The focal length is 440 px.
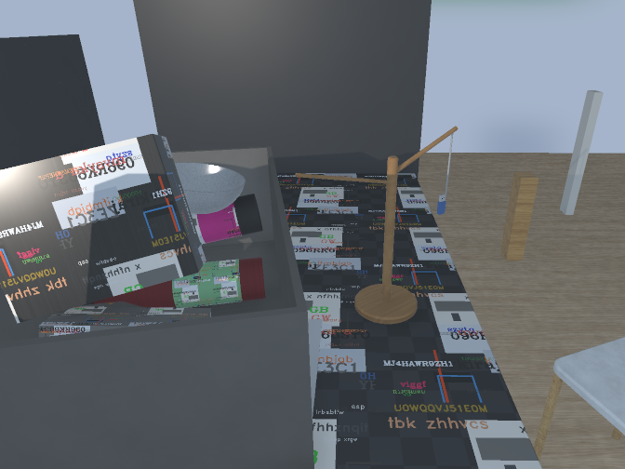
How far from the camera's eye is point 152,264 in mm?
519

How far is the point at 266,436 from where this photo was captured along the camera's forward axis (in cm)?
46.5

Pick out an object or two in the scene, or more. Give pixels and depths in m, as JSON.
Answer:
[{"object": "box", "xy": [85, 225], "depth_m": 0.505}, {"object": "bowl", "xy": [208, 181], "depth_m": 0.879}, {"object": "bottle", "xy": [203, 287], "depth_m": 0.755}]

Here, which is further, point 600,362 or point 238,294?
point 600,362

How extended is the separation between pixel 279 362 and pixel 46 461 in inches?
9.36

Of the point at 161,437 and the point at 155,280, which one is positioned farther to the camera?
the point at 155,280

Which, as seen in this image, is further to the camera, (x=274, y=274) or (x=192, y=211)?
(x=274, y=274)

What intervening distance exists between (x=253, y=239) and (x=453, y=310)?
47.7 cm

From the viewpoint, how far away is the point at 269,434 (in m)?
0.464

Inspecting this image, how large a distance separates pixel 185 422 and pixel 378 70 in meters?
1.164

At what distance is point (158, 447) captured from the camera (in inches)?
17.67

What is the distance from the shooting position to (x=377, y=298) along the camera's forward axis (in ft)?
2.566

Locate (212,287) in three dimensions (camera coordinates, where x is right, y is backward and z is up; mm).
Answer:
(-168, -757, -89)

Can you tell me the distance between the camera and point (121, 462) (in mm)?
450

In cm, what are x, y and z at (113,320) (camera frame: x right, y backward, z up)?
(-22.3, -51.1, -9.7)

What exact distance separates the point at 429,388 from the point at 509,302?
1875 mm

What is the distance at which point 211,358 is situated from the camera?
41.2cm

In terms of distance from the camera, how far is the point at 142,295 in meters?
0.750
